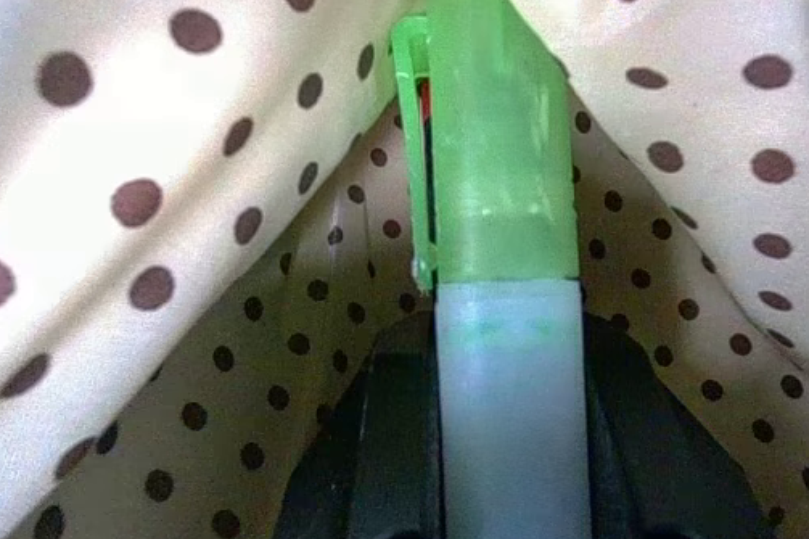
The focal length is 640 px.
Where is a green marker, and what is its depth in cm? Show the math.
Location: (491, 187)
Edge pixels: (436, 321), (579, 308)
Apparent size = √((579 − 436)² + (321 − 308)²) = 144 px
Physical size ≈ 1.6 cm
Distance from the camera = focal length × physical size ÷ apparent size = 640 × 1.6 ÷ 144 = 7.1 cm
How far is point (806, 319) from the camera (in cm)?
8.5
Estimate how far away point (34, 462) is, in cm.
6.6
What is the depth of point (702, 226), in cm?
8.4
